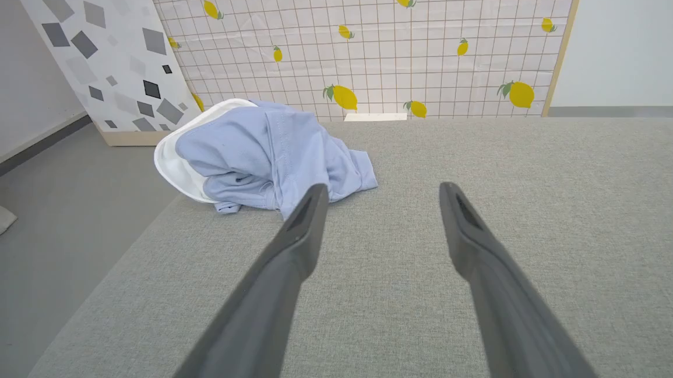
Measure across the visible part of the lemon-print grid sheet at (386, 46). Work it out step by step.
Real span ≈ 123.2 cm
Edge pixels: (172, 46), (560, 46)
Span in pixels = 560 - 172 = 388 px
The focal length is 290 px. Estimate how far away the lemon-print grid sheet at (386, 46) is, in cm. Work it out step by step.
Depth = focal length × real span / span in pixels = 290 × 123.2 / 388 = 92.1 cm
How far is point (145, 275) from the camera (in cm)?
27.9
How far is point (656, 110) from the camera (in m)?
1.081
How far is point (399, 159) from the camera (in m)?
0.379
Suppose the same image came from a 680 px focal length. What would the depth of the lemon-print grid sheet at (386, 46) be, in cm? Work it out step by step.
Depth = focal length × real span / span in pixels = 680 × 123.2 / 388 = 215.9 cm
